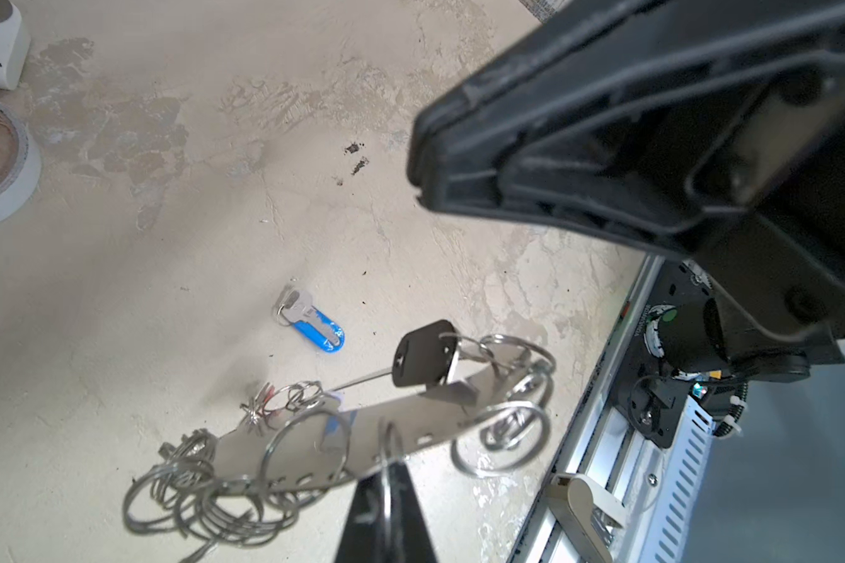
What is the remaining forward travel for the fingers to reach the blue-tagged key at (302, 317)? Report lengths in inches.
8.5 in
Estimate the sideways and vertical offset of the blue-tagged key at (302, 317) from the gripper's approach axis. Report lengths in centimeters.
6.0 cm to the left / 11.7 cm down
